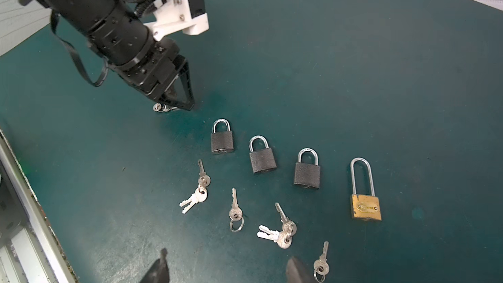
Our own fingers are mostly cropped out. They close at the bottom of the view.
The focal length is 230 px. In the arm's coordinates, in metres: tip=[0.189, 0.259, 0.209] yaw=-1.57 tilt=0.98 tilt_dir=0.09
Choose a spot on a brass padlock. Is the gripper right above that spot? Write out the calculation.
Brass padlock: at (365, 206)
Where the gripper would land: (247, 274)
Offset right in the picture ≈ 0.141 m
Offset up in the picture ≈ 0.063 m
Picture right, in the arm's axes = (cos(yaw), sin(yaw)) = (cos(-1.57), sin(-1.57)) = (0.001, -1.000)
Picture up, in the arm's axes = (-sin(yaw), cos(yaw)) = (1.000, 0.001)
Move = offset right × picture right + offset up × picture up = 0.141 × (0.001, -1.000) + 0.063 × (1.000, 0.001) = (0.063, -0.141) m
Goal = tip + move = (0.189, 0.259) + (0.063, -0.141) = (0.252, 0.118) m
Distance to move = √(0.063² + (-0.141)²) = 0.154 m
Lined up (within 0.02 m)? 0.154 ≥ 0.02, so no
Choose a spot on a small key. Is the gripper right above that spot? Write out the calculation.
Small key: at (322, 262)
Where the gripper would land: (247, 274)
Offset right in the picture ≈ 0.084 m
Offset up in the picture ≈ 0.010 m
Picture right, in the arm's axes = (cos(yaw), sin(yaw)) = (cos(-1.57), sin(-1.57)) = (0.001, -1.000)
Picture up, in the arm's axes = (-sin(yaw), cos(yaw)) = (1.000, 0.001)
Move = offset right × picture right + offset up × picture up = 0.084 × (0.001, -1.000) + 0.010 × (1.000, 0.001) = (0.010, -0.084) m
Goal = tip + move = (0.189, 0.259) + (0.010, -0.084) = (0.199, 0.175) m
Distance to move = √(0.010² + (-0.084)²) = 0.085 m
Lined up (within 0.02 m)? 0.085 ≥ 0.02, so no
